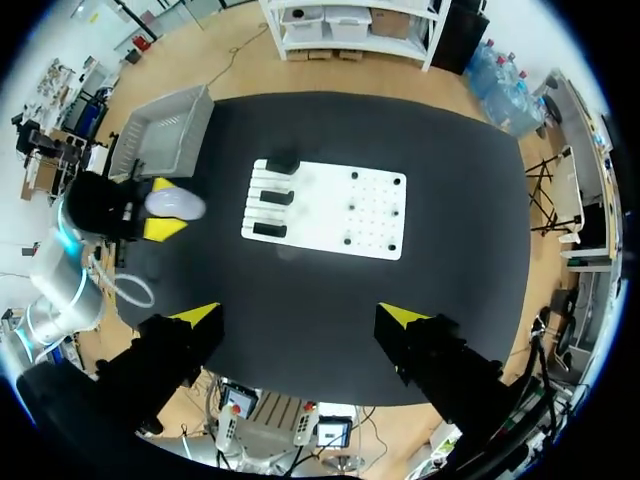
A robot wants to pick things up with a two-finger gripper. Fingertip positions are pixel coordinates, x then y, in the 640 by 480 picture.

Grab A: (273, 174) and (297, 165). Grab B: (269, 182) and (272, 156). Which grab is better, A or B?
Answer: B

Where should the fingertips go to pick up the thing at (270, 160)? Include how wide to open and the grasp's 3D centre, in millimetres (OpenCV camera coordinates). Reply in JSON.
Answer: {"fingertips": [[266, 174], [306, 167]], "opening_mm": 79, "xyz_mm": [-40, -118, 389]}

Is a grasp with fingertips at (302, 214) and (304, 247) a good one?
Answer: No

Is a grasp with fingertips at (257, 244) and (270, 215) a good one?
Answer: Yes

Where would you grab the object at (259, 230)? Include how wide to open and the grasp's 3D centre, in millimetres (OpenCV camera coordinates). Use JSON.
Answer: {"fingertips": [[272, 242], [275, 220]], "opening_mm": 40, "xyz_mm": [-60, -3, 381]}

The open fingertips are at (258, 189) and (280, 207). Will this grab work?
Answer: No

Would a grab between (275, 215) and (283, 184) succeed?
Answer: Yes

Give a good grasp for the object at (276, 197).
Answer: [[278, 210], [281, 188]]

